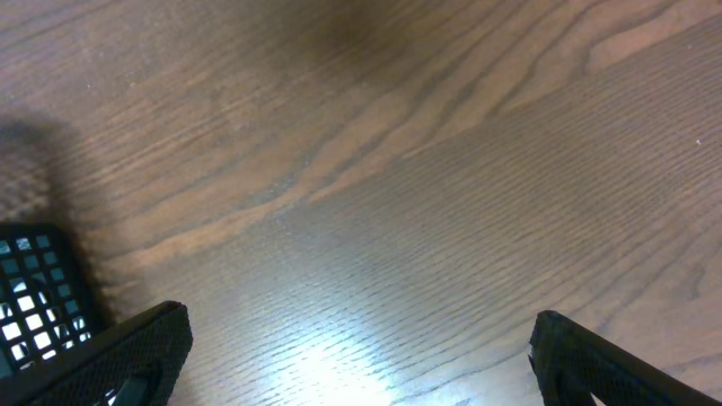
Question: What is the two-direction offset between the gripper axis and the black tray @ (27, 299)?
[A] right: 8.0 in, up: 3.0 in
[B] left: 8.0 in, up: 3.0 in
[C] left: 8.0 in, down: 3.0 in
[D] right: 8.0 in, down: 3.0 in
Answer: C

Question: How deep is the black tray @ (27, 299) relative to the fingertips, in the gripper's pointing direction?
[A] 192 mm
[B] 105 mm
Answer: B

